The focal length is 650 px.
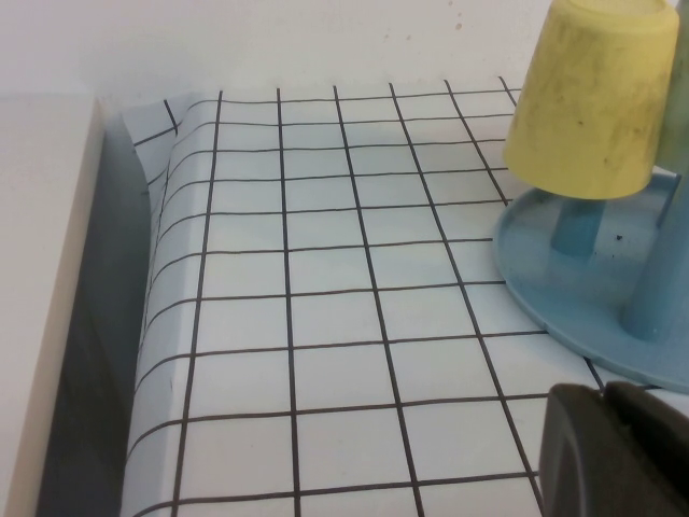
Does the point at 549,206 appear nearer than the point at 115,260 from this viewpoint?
Yes

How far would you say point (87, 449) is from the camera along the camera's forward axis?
78.7 centimetres

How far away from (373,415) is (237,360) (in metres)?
0.076

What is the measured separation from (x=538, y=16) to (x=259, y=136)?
26.6 centimetres

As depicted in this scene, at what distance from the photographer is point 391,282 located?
0.376 meters

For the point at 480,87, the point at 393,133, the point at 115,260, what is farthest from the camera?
the point at 115,260

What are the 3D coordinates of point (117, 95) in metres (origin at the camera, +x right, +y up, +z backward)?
(-0.194, 0.150, -0.570)

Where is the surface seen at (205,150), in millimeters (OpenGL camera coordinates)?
(-103, 89, -494)

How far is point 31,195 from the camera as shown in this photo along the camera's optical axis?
0.457m

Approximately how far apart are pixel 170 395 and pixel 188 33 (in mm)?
345

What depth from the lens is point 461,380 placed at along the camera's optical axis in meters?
0.320

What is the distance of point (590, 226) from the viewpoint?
0.381 m

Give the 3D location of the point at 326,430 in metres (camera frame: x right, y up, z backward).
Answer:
(-0.006, -0.074, -0.298)

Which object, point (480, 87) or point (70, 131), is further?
point (480, 87)

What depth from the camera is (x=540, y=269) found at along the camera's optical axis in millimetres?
381

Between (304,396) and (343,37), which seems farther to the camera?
(343,37)

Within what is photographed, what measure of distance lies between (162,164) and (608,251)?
0.366 meters

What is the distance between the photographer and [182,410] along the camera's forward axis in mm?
307

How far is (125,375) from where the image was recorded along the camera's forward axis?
731 millimetres

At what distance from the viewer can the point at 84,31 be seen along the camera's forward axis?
53.4cm

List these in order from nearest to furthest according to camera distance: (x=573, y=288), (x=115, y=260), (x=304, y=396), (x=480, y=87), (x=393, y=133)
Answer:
(x=304, y=396) → (x=573, y=288) → (x=393, y=133) → (x=480, y=87) → (x=115, y=260)

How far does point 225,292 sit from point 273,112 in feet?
0.734

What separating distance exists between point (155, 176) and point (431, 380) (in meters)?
0.343
